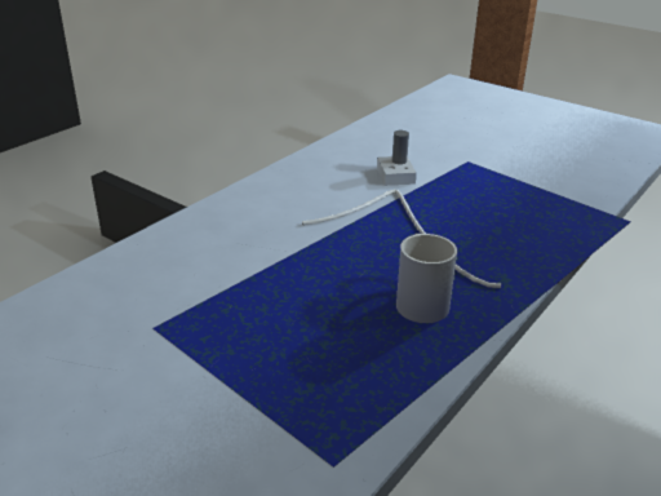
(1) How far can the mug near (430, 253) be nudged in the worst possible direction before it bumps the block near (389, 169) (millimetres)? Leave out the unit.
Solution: 267
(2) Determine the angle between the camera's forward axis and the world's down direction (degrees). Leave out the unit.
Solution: 58
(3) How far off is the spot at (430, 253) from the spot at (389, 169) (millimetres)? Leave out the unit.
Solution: 325
